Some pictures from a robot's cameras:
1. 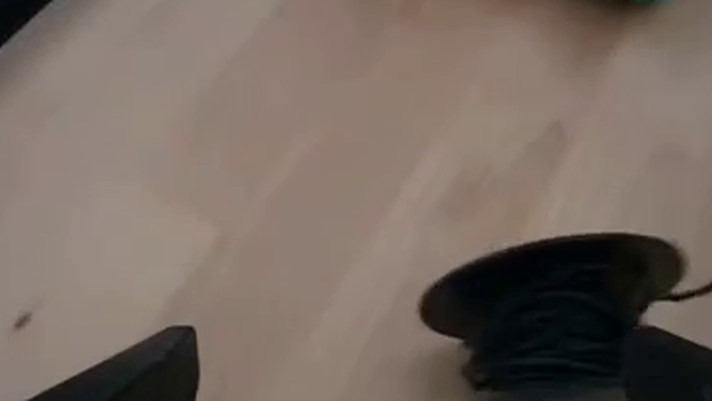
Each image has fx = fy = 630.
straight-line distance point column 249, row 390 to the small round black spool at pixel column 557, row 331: 9.3 cm.
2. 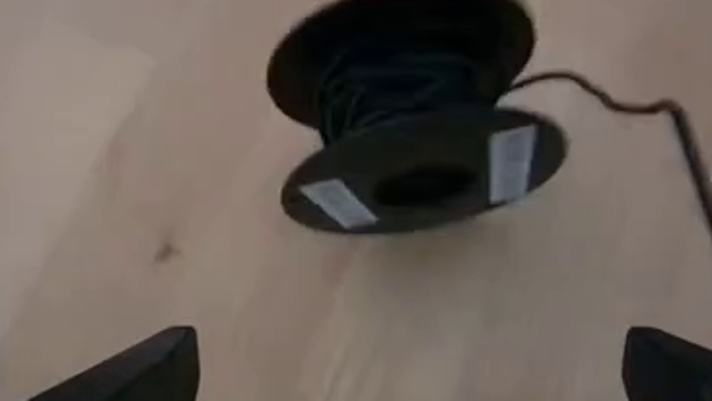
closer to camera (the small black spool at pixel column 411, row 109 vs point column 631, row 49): The small black spool at pixel column 411, row 109.
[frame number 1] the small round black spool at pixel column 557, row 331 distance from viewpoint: 14.6 cm.
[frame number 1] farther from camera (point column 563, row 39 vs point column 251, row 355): Point column 563, row 39.
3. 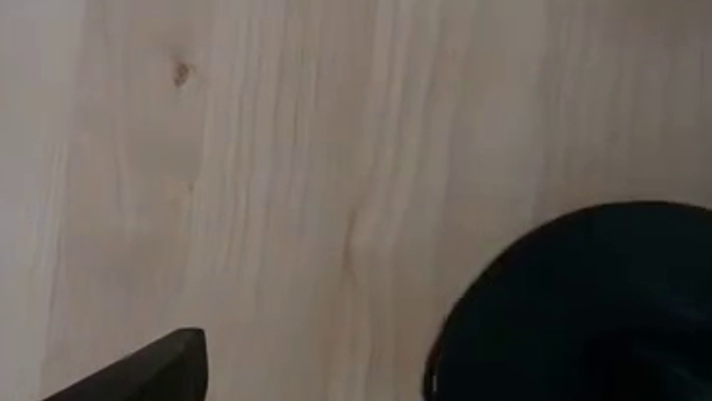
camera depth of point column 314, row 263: 16.0 cm.
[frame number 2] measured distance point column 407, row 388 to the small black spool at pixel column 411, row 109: 7.9 cm.
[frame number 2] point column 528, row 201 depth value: 18.8 cm.
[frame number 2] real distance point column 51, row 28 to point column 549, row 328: 19.2 cm.
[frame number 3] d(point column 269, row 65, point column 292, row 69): 0.7 cm.
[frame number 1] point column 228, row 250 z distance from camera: 21.2 cm.
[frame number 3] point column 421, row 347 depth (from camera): 15.0 cm.
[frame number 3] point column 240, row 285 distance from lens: 16.6 cm.
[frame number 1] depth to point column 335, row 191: 22.4 cm.
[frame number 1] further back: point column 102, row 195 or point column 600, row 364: Point column 102, row 195.
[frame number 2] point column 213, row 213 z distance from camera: 19.4 cm.
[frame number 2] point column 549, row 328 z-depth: 17.4 cm.
